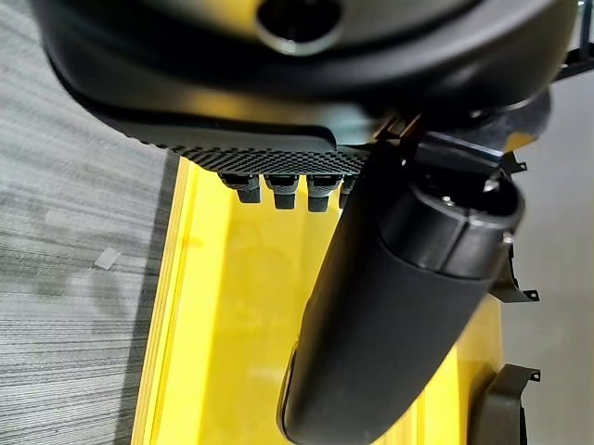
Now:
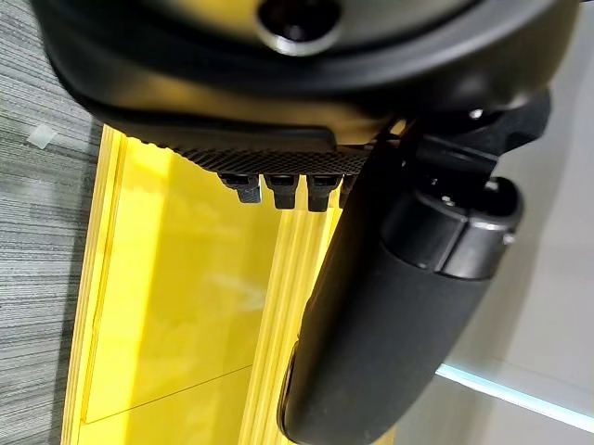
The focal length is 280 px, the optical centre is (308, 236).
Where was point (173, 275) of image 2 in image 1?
[226, 382]
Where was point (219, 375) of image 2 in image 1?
out of view
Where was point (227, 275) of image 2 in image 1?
[279, 375]
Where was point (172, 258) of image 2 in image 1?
[225, 362]
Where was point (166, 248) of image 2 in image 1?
[220, 353]
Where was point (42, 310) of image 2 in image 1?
[94, 431]
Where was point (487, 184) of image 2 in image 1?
on the gripper
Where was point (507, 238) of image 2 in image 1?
on the gripper
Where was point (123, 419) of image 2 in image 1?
out of view
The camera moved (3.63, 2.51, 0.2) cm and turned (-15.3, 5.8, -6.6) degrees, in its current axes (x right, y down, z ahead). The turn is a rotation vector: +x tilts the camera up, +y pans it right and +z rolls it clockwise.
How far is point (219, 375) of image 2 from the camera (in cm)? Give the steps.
Match in image 1: out of view, so can't triangulate
Estimated depth ≈ 67.2 cm
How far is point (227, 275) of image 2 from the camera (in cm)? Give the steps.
Match in image 1: (279, 375)
Lens distortion: small
With the camera's turn undone = (279, 375) rotated by (15.3, -5.8, 6.6) degrees = (243, 287)
Parallax in x = 243 - 227 = 16 px
Pixels from centre = 243 - 308 = -65 px
Depth = (focal length * move right - pixels from centre * move ahead) / parallax = (280 * 3.63 - (-65) * 0.2) / 16 = (1016.4 - (-13)) / 16 = 1029.4 / 16 = 64.3 cm
